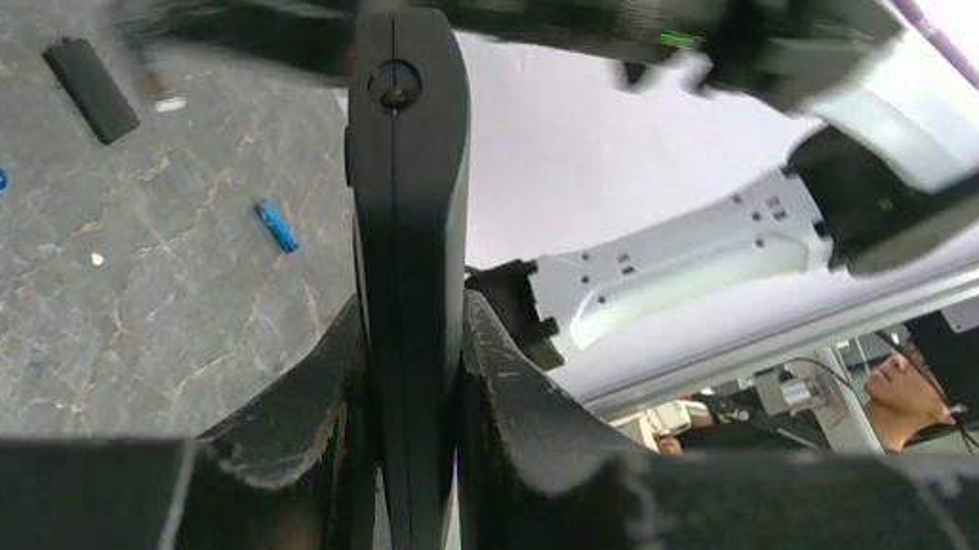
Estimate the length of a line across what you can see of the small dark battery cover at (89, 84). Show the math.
Physical span ≈ 5.9 cm
Edge pixels: (60, 40), (123, 135)
Span in the image = √((123 - 60)² + (135 - 40)²) = 114 px
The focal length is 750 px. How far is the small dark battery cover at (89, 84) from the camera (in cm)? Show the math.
Depth = focal length · physical span / span in the image = 750 · 5.9 / 114 = 38.8 cm
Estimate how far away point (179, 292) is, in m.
0.410
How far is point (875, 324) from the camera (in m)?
0.809
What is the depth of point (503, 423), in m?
0.084
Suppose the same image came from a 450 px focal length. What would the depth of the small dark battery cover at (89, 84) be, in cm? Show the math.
Depth = focal length · physical span / span in the image = 450 · 5.9 / 114 = 23.3 cm
